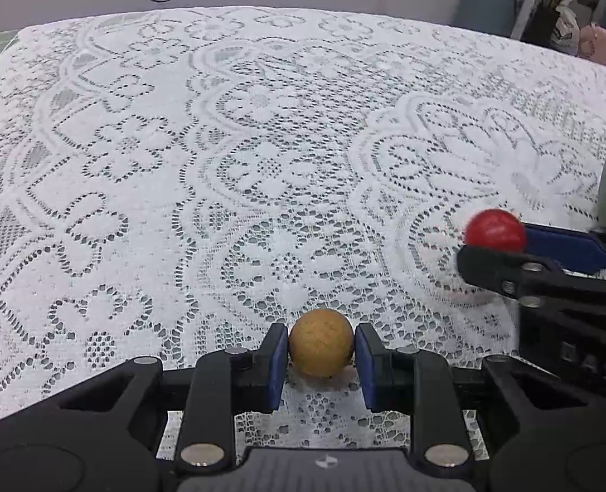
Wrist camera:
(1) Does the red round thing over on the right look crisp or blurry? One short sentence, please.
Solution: The red round thing looks blurry.
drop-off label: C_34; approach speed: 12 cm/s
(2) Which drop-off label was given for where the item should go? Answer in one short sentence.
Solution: The drop-off label is C_34.
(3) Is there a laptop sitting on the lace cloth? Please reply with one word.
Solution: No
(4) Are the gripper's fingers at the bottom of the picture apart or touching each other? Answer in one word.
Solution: Apart
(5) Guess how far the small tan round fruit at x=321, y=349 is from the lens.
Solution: 14.5 cm
